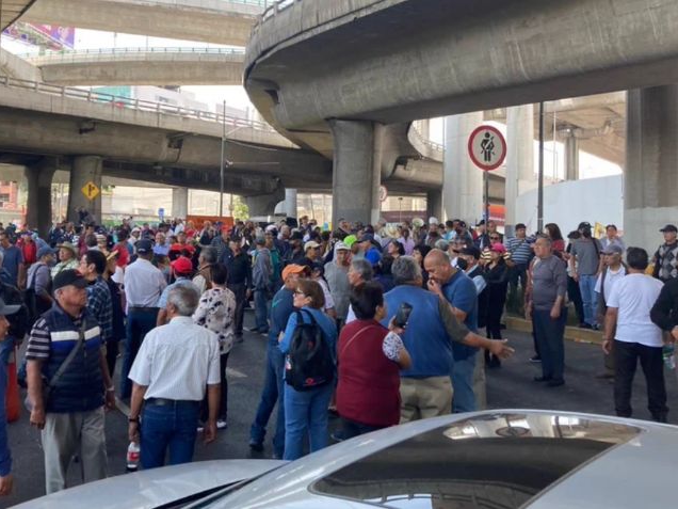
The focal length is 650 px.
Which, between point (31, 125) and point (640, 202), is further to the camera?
point (31, 125)

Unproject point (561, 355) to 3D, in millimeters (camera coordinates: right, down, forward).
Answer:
(2855, 1304, 8544)

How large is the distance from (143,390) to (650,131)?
15.5 metres

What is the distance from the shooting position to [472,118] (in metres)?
38.6

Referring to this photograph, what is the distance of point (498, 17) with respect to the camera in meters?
15.3

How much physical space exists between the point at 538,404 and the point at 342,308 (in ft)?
8.77

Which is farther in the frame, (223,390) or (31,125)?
(31,125)

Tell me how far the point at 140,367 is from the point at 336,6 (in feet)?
45.4

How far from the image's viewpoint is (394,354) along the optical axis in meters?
4.33

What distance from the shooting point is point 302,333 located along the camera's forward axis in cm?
465

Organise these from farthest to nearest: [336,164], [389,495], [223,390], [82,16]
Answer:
[82,16] > [336,164] > [223,390] > [389,495]

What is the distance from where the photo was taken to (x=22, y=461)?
18.7 feet

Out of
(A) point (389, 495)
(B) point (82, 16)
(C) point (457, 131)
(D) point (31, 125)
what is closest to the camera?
(A) point (389, 495)

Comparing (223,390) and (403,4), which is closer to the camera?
(223,390)

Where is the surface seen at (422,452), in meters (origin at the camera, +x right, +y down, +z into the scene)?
(0.27, 0.64, 2.12)

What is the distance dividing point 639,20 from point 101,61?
2128 inches

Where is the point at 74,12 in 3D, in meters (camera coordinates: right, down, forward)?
(-18.89, -17.25, 45.83)

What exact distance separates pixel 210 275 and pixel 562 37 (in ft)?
35.8

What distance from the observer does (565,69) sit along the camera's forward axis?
1441 centimetres

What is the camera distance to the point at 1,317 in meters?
3.78

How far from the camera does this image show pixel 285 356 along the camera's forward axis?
552 cm

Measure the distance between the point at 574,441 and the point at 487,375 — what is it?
724cm

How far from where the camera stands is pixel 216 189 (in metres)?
48.4
